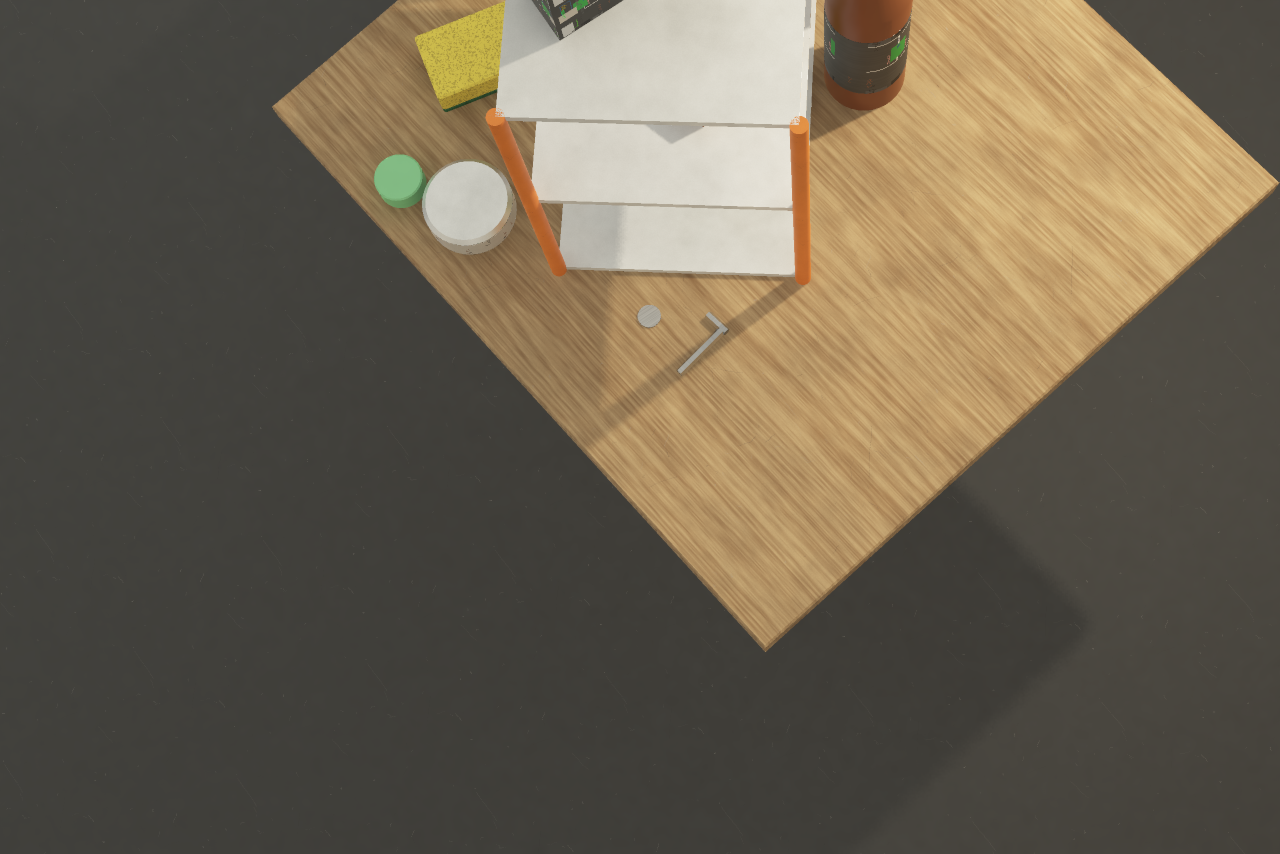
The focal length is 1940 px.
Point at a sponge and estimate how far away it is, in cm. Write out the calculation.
Position in the image: (464, 57)
Opposite edges: (458, 19), (488, 94)
Size in pixels = sqrt((488 - 458)^2 + (94 - 19)^2) = 81 px
Actual size ≈ 7.7 cm
Depth = focal length * actual size / size in pixels = 1940 * 7.7 / 81 = 184.4 cm
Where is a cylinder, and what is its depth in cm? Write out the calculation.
Position in the image: (400, 181)
Opposite edges: (386, 158), (414, 203)
Size in pixels = sqrt((414 - 386)^2 + (203 - 158)^2) = 53 px
Actual size ≈ 5.2 cm
Depth = focal length * actual size / size in pixels = 1940 * 5.2 / 53 = 190.3 cm
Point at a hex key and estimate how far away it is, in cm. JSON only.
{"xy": [706, 343], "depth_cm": 177.2}
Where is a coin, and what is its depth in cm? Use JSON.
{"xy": [649, 316], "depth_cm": 178.9}
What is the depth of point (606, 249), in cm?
180.2
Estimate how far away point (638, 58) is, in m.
1.452
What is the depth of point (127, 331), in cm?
262.4
